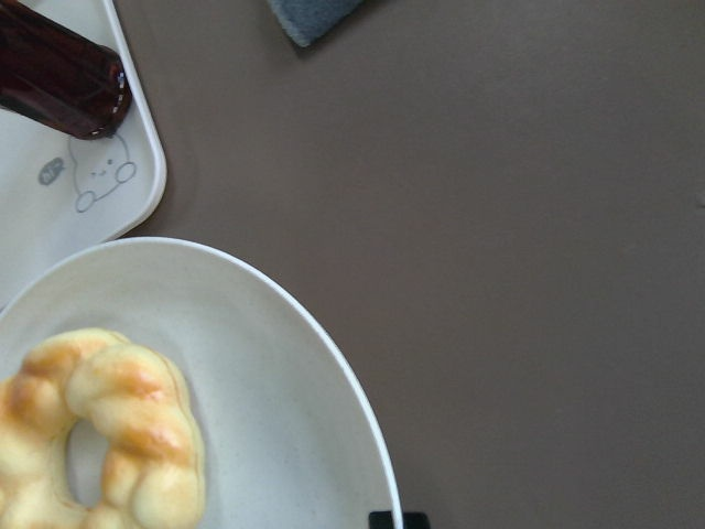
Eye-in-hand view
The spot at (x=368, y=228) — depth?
It's about 263 mm away.
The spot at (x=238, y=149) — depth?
It's about 299 mm away.
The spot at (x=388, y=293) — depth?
It's about 256 mm away.
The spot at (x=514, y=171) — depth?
It's about 235 mm away.
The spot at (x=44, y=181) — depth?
It's about 365 mm away.
